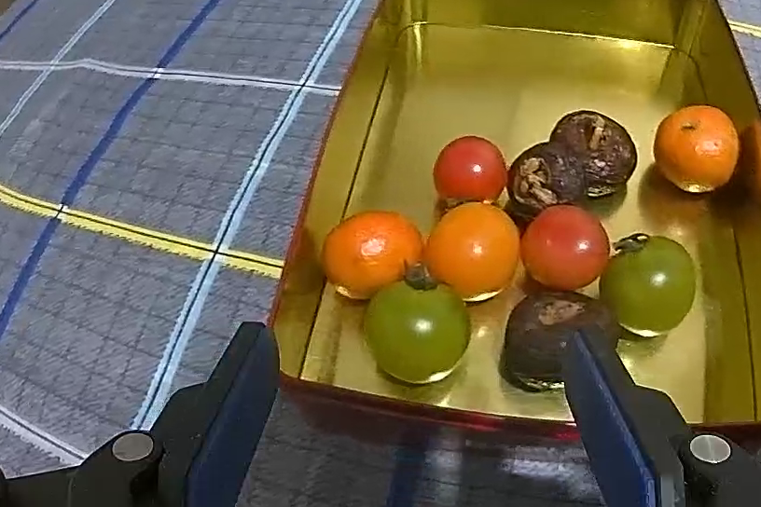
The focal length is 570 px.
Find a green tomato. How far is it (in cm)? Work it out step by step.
Location: (417, 332)
Opposite edges: (369, 304), (461, 358)
Apparent size = √((461 - 369)² + (358 - 304)²) = 107 px
Actual size ≈ 3.6 cm
Distance from the camera = focal length × actual size / apparent size = 570 × 3.6 / 107 = 19.2 cm
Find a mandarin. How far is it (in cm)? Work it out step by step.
Location: (372, 253)
Opposite edges: (325, 276), (415, 225)
Apparent size = √((415 - 325)² + (276 - 225)²) = 103 px
Actual size ≈ 3.7 cm
Distance from the camera = focal length × actual size / apparent size = 570 × 3.7 / 103 = 20.5 cm
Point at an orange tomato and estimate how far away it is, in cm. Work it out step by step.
Location: (473, 250)
Opposite edges: (438, 221), (513, 278)
Apparent size = √((513 - 438)² + (278 - 221)²) = 94 px
Actual size ≈ 3.5 cm
Distance from the camera = focal length × actual size / apparent size = 570 × 3.5 / 94 = 21.2 cm
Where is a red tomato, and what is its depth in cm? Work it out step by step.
Location: (563, 245)
Opposite edges: (520, 248), (609, 248)
Apparent size = 609 - 520 = 89 px
Actual size ≈ 3.3 cm
Distance from the camera = focal length × actual size / apparent size = 570 × 3.3 / 89 = 21.1 cm
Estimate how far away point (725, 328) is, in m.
0.204
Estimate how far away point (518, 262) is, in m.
0.229
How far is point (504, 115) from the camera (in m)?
0.283
